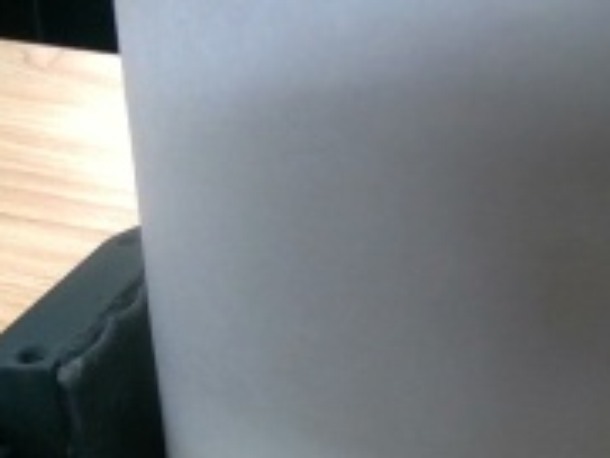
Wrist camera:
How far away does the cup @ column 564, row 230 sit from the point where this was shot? 4.3 centimeters
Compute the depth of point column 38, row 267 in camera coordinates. 23.7 centimeters
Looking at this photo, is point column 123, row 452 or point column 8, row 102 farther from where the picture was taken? point column 8, row 102
